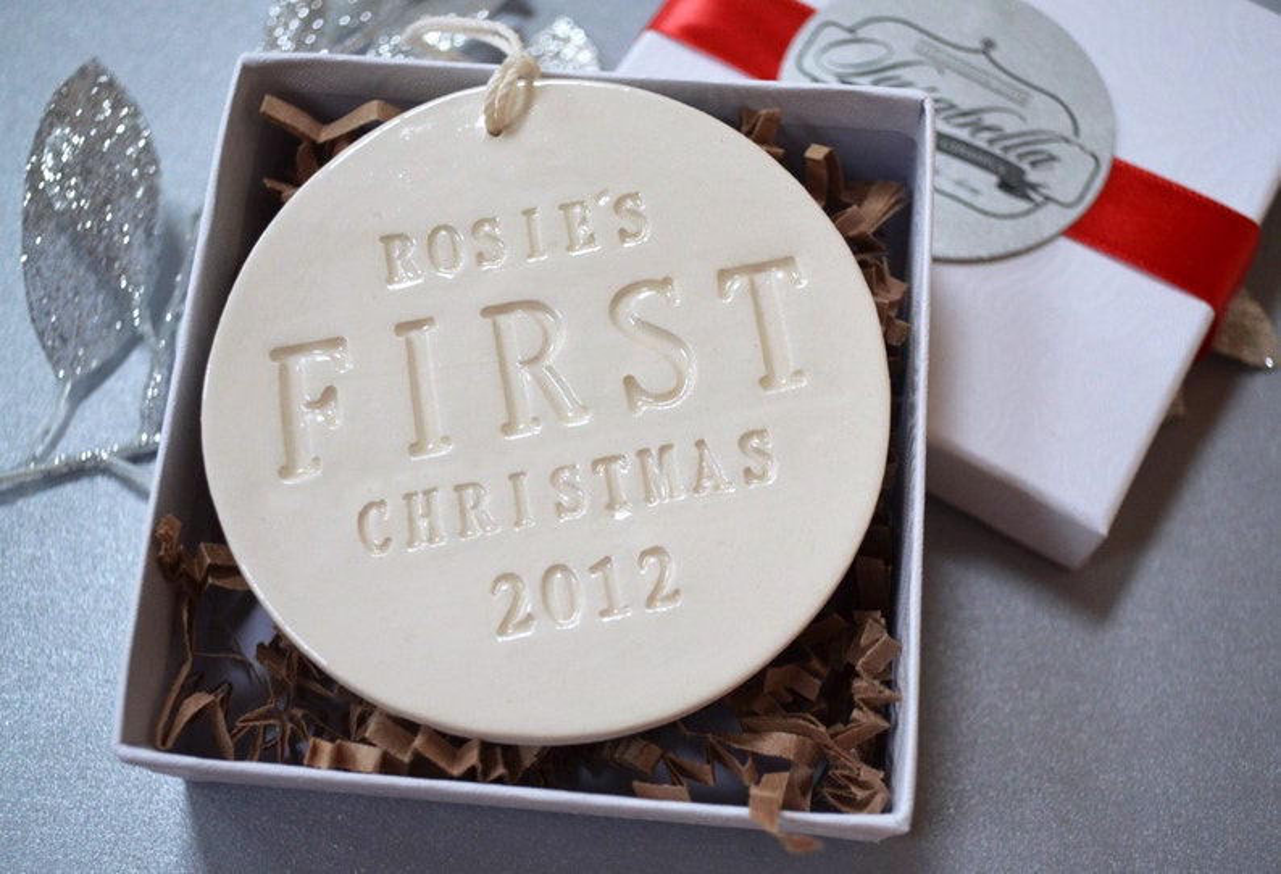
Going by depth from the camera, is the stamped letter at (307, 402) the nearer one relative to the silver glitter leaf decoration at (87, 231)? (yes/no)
Yes.
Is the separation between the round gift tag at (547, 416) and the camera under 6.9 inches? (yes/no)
No.
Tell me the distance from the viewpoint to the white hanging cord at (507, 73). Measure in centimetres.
23.6 centimetres.
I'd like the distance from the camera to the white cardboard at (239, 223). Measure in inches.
9.7 inches.
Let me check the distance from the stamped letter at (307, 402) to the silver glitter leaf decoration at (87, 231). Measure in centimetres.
5.7 centimetres.
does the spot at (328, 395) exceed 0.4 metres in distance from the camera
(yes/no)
No.
